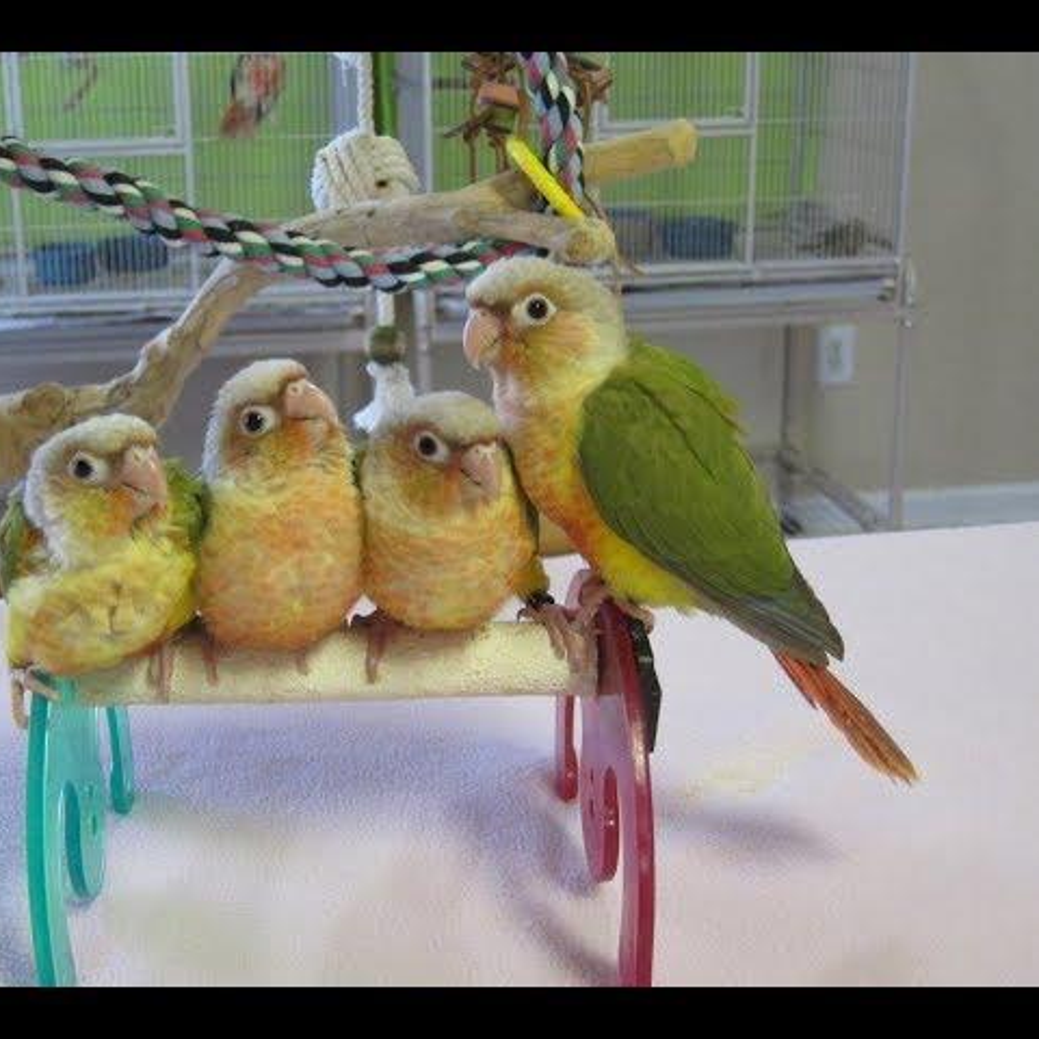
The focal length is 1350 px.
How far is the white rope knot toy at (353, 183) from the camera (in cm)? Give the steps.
Edge pixels: (364, 53), (364, 434)
Real span: about 21.8 cm
Span in pixels = 434 - 53 = 381 px
Distance from the camera = focal length * real span / span in pixels = 1350 * 21.8 / 381 = 77.2 cm
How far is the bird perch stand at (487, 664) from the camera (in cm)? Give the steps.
Edge pixels: (25, 795), (655, 799)
Real span: about 28.4 cm
Span in pixels = sqrt((655 - 25)^2 + (799 - 795)^2) = 630 px
Distance from the camera = focal length * real span / span in pixels = 1350 * 28.4 / 630 = 60.9 cm
